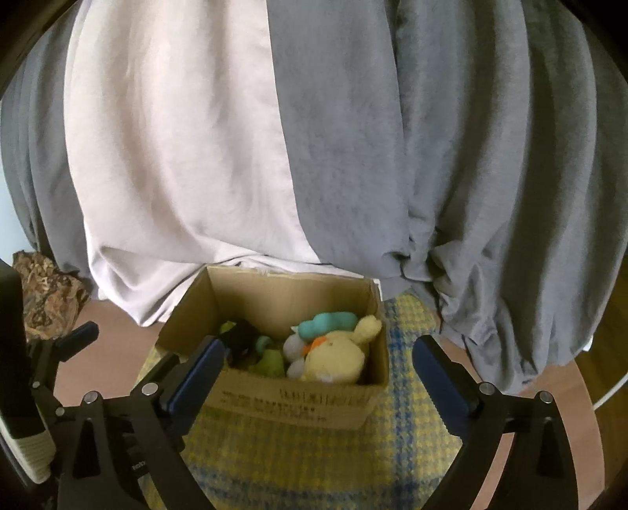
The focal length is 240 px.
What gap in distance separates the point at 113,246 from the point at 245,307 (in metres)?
0.242

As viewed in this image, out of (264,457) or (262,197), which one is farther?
(262,197)

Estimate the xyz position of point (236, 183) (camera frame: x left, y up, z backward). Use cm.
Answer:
(11.9, 12.9, -33.0)

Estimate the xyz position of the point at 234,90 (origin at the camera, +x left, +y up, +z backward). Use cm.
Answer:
(12.0, 25.9, -26.5)

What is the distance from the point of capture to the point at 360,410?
211 mm

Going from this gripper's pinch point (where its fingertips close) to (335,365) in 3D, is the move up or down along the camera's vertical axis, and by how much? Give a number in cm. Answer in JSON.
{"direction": "down", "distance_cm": 4.6}

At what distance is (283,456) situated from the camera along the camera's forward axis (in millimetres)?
241

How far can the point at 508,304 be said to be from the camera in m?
0.345

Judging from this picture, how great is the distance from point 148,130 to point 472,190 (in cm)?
46.6

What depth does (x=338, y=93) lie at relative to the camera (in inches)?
9.01

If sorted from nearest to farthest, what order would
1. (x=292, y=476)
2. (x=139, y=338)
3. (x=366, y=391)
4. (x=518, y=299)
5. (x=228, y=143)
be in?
(x=366, y=391) → (x=292, y=476) → (x=228, y=143) → (x=518, y=299) → (x=139, y=338)

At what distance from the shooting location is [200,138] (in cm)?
26.5

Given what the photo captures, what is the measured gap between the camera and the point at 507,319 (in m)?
0.334

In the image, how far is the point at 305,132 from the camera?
0.959 feet

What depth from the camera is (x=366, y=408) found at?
0.679 ft

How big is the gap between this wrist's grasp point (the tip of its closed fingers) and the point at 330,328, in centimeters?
14.9

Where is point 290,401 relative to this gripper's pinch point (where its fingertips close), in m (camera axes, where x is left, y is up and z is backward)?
(0.027, -0.093, -0.083)

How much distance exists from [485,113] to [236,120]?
0.338 metres

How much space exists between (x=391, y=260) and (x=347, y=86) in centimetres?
29.2

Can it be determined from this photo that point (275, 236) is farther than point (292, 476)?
Yes

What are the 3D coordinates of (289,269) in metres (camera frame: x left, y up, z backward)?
(0.052, 0.001, -0.453)

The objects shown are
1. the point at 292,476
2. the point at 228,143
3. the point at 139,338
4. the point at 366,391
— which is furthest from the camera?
the point at 139,338

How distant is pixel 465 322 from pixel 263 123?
0.473m

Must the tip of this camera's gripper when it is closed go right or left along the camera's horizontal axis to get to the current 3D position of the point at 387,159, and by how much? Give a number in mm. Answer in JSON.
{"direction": "right", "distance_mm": 82}

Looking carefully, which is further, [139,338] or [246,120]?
[139,338]

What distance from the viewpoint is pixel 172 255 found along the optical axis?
14.64 inches

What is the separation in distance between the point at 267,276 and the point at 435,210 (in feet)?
0.896
